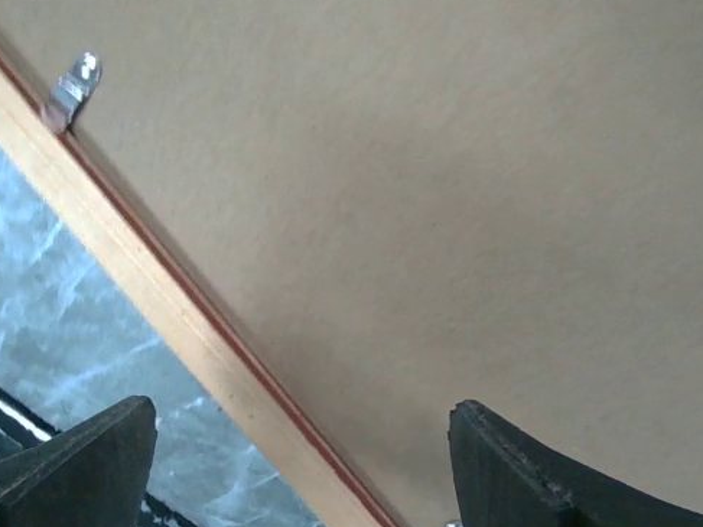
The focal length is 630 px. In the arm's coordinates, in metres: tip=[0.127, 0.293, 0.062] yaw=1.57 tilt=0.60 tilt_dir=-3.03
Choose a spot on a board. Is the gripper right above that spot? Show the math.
Board: at (542, 202)
Going straight down, the gripper lands at: (320, 354)
Error right in the image ≈ 0.064 m
Error up in the image ≈ 0.045 m
Image right, in the arm's axes = (cos(yaw), sin(yaw)) = (cos(1.57), sin(1.57)) = (0.001, 1.000)
Image up, in the arm's axes = (-sin(yaw), cos(yaw)) = (-1.000, 0.001)
Move = error right × image right + error up × image up = 0.064 × (0.001, 1.000) + 0.045 × (-1.000, 0.001) = (-0.045, 0.064) m
New position = tip + move = (0.127, 0.293) + (-0.045, 0.064) = (0.082, 0.357) m
Length of the move = √((-0.045)² + 0.064²) = 0.078 m
Lined up (within 0.02 m)? 0.078 ≥ 0.02, so no
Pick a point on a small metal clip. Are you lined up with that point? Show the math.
Small metal clip: at (78, 83)
Going straight down, the gripper lands at: (320, 354)
Error right in the image ≈ -0.066 m
Error up in the image ≈ 0.079 m
Image right, in the arm's axes = (cos(yaw), sin(yaw)) = (cos(1.57), sin(1.57)) = (0.001, 1.000)
Image up, in the arm's axes = (-sin(yaw), cos(yaw)) = (-1.000, 0.001)
Move = error right × image right + error up × image up = -0.066 × (0.001, 1.000) + 0.079 × (-1.000, 0.001) = (-0.079, -0.066) m
New position = tip + move = (0.127, 0.293) + (-0.079, -0.066) = (0.048, 0.227) m
Length of the move = √((-0.079)² + (-0.066)²) = 0.103 m
Lined up (within 0.02 m)? 0.103 ≥ 0.02, so no
